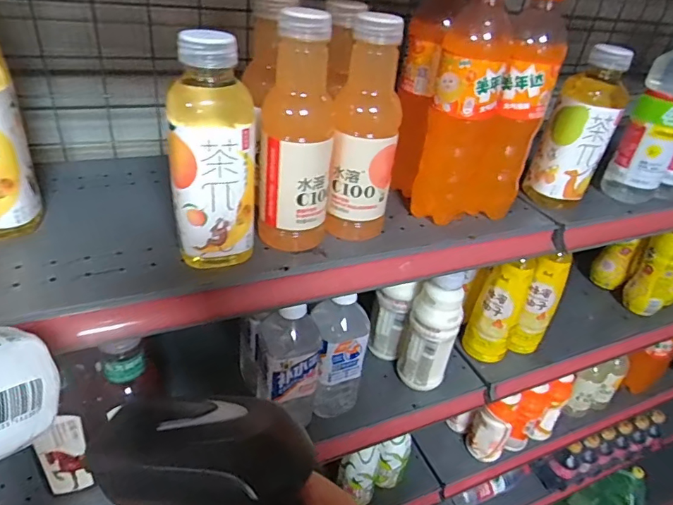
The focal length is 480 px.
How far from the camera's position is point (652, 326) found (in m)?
0.903

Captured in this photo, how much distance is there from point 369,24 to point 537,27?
17.7cm

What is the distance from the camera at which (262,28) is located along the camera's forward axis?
43.3 cm

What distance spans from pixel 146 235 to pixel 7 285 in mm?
114

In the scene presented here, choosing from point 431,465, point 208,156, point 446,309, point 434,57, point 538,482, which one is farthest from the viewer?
point 538,482

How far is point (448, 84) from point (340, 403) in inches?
16.68

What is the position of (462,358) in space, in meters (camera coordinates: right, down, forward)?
(0.197, 0.166, 0.748)

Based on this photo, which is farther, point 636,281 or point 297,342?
point 636,281

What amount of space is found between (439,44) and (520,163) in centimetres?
15.4

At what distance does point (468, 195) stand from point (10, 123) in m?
0.429

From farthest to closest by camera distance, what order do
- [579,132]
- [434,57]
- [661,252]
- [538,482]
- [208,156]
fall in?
[538,482]
[661,252]
[579,132]
[434,57]
[208,156]

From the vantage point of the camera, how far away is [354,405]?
672 mm

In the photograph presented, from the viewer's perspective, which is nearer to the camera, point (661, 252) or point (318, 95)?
point (318, 95)

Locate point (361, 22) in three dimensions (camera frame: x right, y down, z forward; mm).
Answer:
(20, -185, 384)

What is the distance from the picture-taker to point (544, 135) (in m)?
0.564

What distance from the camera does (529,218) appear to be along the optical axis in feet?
1.845

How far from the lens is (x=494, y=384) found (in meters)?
0.711

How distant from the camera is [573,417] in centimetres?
101.2

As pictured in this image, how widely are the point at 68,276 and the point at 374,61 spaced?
1.005 ft

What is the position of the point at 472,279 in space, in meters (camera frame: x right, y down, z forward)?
(0.208, 0.042, 0.734)

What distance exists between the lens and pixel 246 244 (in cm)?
41.2

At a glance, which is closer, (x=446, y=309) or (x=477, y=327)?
(x=446, y=309)

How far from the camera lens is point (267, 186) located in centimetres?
42.0
